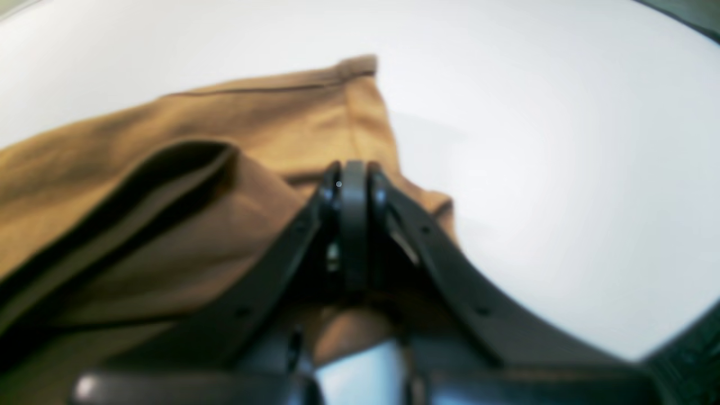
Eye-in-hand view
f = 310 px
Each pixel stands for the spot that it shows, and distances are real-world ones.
Distance between the spot at pixel x=266, y=296 and the spot at pixel x=274, y=278 please
About 0.6 cm.
Is the spot at pixel x=274, y=278 further away from the camera than the spot at pixel x=558, y=304? True or false?
False.
Estimate depth: the spot at pixel x=306, y=247.
About 7.7 cm.
